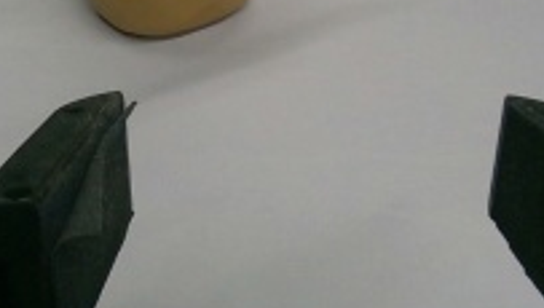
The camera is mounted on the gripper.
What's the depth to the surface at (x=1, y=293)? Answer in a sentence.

From the lens, the surface at (x=1, y=293) is about 2.8 inches away.

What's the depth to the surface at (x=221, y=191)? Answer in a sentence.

From the lens, the surface at (x=221, y=191) is about 8.3 inches away.

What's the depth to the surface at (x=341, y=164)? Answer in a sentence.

From the lens, the surface at (x=341, y=164) is about 9.0 inches away.

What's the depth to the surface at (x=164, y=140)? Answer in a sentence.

From the lens, the surface at (x=164, y=140) is about 8.7 inches away.

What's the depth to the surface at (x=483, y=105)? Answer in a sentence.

From the lens, the surface at (x=483, y=105) is about 10.4 inches away.

